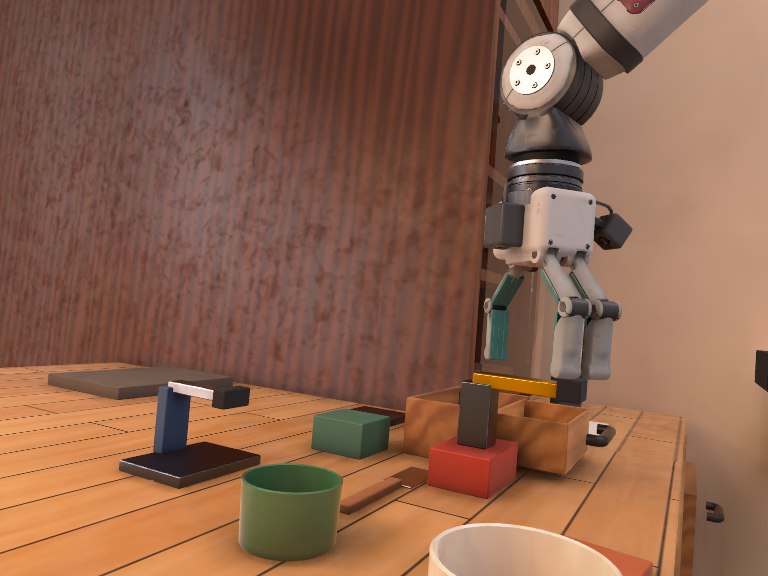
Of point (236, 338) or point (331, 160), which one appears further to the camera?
point (236, 338)

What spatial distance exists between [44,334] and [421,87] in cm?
128.3

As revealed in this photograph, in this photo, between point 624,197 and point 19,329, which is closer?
point 624,197

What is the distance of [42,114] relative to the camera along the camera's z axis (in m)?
1.731

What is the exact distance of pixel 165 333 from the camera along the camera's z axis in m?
1.417

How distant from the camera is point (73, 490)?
0.532 m

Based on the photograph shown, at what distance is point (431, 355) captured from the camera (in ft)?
3.538

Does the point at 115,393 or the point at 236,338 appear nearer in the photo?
the point at 115,393

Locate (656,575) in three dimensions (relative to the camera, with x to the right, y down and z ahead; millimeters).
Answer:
(212, 224, 447)

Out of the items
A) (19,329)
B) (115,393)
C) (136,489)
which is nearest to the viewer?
(136,489)

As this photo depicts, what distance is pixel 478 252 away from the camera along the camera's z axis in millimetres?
1058

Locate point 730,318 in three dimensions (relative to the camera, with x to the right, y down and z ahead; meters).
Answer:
(0.800, 0.070, 1.327)

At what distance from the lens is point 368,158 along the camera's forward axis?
1.175 meters

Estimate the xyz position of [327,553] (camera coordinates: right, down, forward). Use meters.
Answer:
(-0.043, 0.203, 0.440)

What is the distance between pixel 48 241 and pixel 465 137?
4.212ft

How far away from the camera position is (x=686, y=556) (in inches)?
39.49

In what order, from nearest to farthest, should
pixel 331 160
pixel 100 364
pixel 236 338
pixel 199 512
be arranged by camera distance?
pixel 199 512 < pixel 331 160 < pixel 236 338 < pixel 100 364

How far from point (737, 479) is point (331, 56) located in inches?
51.39

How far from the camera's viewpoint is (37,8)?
70.27 inches

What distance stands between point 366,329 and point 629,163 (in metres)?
0.827

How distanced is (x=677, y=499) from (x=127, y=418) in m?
0.740

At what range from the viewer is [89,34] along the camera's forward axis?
1650 millimetres

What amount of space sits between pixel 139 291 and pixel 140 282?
2.3cm
